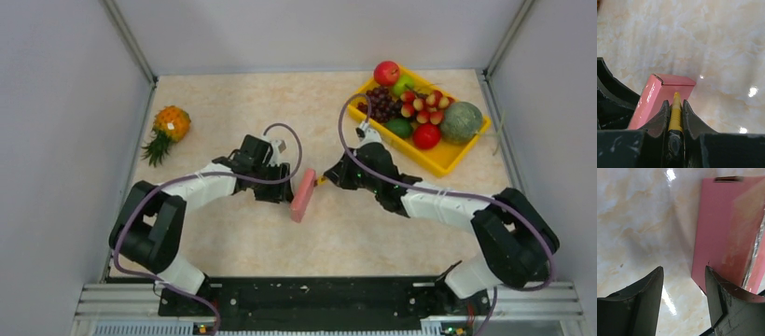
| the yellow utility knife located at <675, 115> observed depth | 0.107 meters. |
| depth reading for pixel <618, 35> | 0.384 meters. |
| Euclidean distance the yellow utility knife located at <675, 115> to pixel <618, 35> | 0.363 meters. |
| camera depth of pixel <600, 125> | 0.194 meters. |
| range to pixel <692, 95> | 0.240 meters. |
